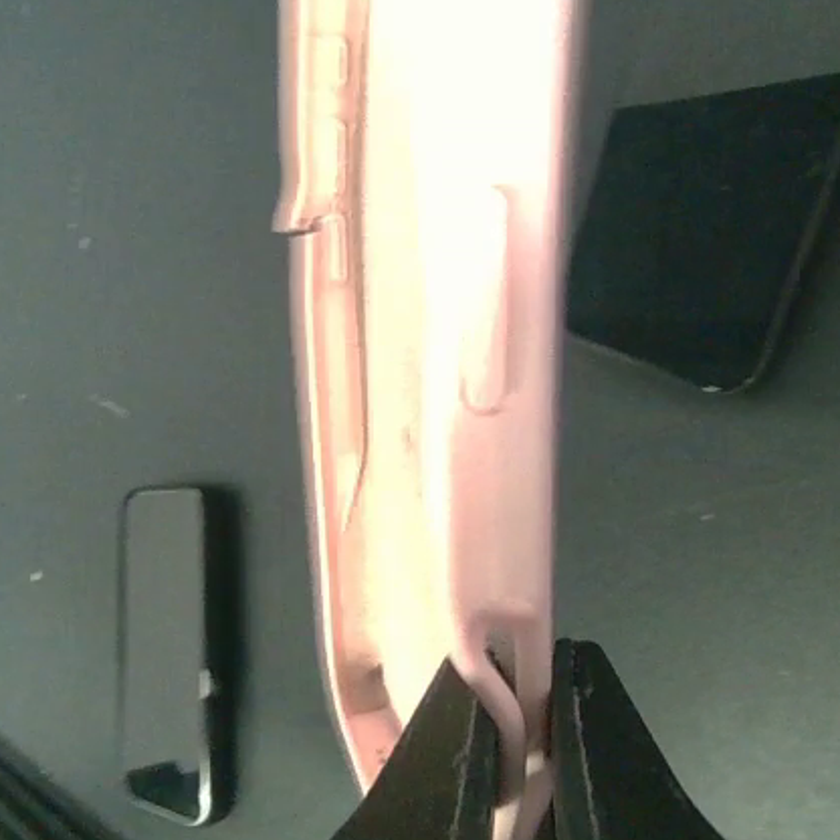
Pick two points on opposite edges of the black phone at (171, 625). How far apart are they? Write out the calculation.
True size ≈ 14.9 cm
Opposite edges: (167, 490), (178, 823)
Size in the image = sqrt((178 - 167)^2 + (823 - 490)^2) = 333 px
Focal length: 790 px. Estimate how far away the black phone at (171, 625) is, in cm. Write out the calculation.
Depth = focal length * true size / size in the image = 790 * 14.9 / 333 = 35.3 cm
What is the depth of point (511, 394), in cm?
6.6
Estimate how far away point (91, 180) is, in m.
0.45
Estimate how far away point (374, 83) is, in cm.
10.6
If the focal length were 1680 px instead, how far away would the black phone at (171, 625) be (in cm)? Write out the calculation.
Depth = focal length * true size / size in the image = 1680 * 14.9 / 333 = 75.2 cm
